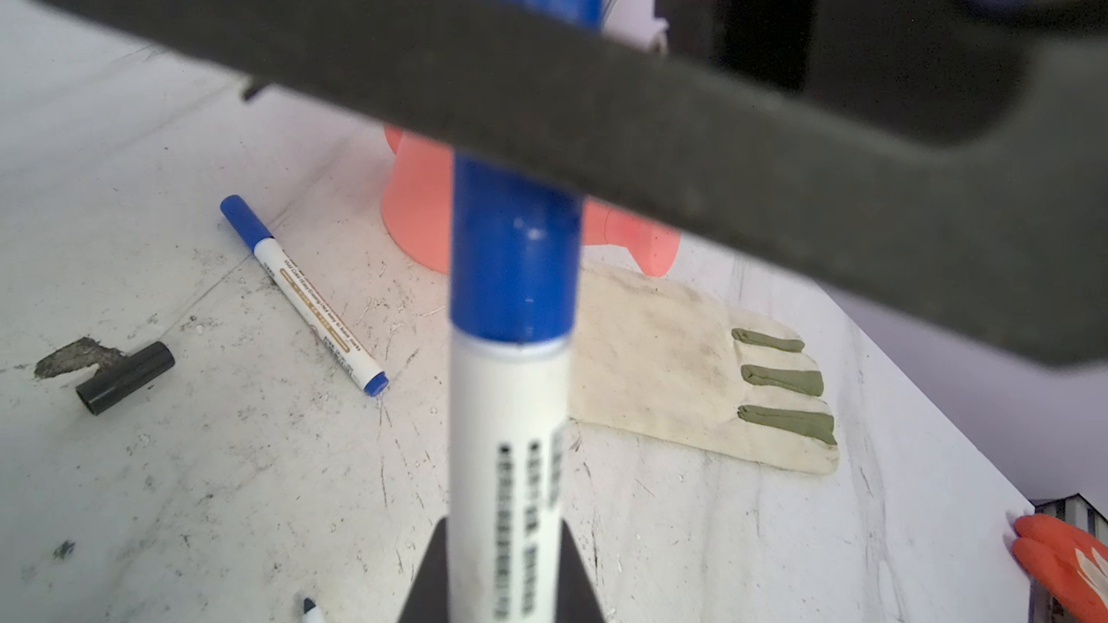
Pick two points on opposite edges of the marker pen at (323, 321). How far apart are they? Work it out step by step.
True size: about 13.9 cm
Edge pixels: (224, 199), (381, 391)
Size in the image = sqrt((381 - 224)^2 + (391 - 199)^2) = 248 px
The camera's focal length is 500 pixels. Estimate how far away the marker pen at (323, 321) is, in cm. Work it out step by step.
Distance from the camera = focal length * true size / size in the image = 500 * 13.9 / 248 = 28.0 cm
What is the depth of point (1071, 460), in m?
0.471
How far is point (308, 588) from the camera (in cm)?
20.7
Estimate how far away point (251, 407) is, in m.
0.238
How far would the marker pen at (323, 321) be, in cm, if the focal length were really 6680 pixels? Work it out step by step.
Distance from the camera = focal length * true size / size in the image = 6680 * 13.9 / 248 = 374.4 cm
